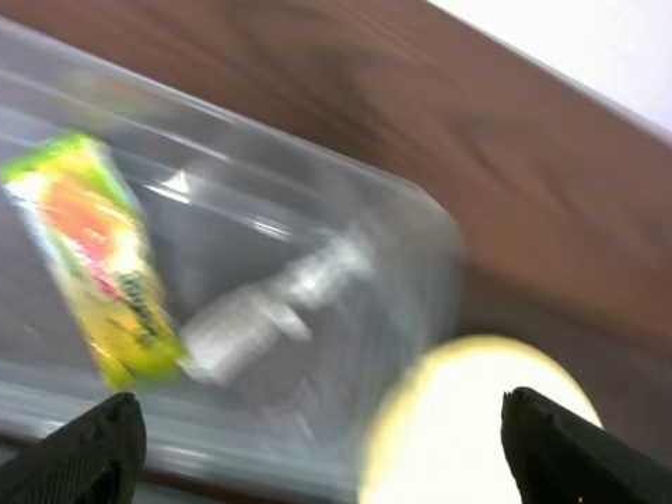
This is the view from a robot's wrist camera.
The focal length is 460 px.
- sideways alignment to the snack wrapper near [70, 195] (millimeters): left 126
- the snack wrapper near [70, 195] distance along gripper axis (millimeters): 150
